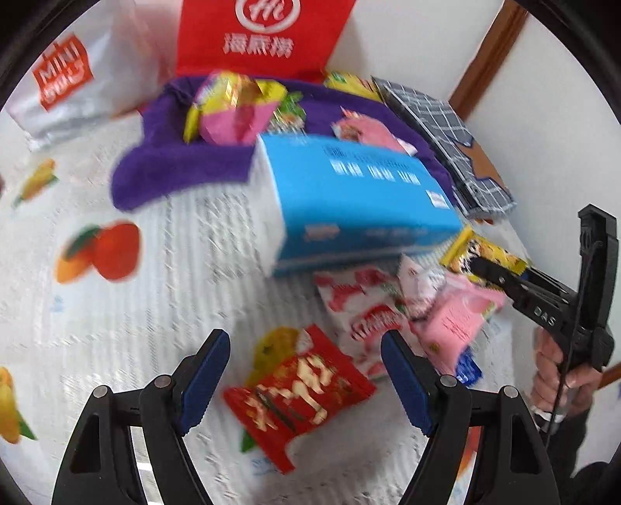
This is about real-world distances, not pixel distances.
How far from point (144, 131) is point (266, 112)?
120 millimetres

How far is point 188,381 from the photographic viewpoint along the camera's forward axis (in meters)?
0.069

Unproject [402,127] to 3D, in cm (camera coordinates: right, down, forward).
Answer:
(14.8, -21.7, 29.6)

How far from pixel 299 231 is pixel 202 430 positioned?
117 mm

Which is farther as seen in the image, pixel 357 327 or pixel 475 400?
pixel 357 327

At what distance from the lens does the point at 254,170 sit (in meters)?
0.160

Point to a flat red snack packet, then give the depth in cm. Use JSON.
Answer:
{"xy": [299, 392], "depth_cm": 10.8}

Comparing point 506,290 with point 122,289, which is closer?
point 122,289

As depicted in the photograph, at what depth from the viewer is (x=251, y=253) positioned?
160mm

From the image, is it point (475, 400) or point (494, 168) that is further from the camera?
point (494, 168)

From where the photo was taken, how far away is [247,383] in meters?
0.121

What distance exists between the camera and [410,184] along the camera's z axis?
0.156 meters

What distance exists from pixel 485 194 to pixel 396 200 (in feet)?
1.025

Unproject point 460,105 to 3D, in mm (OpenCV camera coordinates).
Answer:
(444, -470, 454)

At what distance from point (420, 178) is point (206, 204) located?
0.170 metres

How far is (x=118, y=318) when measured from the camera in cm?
11.2

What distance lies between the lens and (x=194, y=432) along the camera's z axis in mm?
95

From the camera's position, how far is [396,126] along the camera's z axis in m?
0.302
